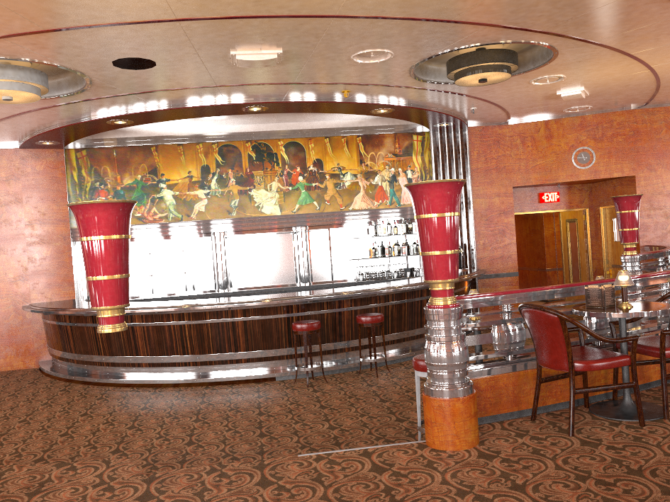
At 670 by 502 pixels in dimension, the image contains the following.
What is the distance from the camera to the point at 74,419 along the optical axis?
6.71 metres

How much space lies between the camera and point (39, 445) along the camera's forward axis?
5.86m

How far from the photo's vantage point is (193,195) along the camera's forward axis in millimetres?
10744

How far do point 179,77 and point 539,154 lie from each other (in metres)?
6.74

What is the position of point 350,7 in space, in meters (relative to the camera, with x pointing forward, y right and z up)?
(5.15, 0.13, 2.00)

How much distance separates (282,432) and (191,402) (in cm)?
181

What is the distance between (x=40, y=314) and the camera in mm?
10190

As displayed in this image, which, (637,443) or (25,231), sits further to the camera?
(25,231)

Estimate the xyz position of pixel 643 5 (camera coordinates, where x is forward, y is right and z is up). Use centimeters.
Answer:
(559, 274, 219)

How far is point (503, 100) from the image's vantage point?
9.32 m

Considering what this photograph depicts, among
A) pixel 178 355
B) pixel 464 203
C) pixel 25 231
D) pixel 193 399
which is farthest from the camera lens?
pixel 464 203

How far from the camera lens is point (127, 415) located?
22.0ft

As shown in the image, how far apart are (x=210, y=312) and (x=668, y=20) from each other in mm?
5961

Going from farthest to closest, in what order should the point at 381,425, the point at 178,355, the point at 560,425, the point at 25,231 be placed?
the point at 25,231, the point at 178,355, the point at 381,425, the point at 560,425

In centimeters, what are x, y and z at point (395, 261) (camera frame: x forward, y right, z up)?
(1143, 111, -19)

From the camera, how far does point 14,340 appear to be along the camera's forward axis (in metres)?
10.1

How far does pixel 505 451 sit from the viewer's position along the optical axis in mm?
3693

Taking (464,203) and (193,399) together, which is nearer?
(193,399)

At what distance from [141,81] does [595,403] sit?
5.53 metres

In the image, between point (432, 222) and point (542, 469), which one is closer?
point (542, 469)

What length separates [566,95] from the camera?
355 inches

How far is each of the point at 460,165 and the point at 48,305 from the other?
7.10 m

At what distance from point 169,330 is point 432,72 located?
4658 millimetres
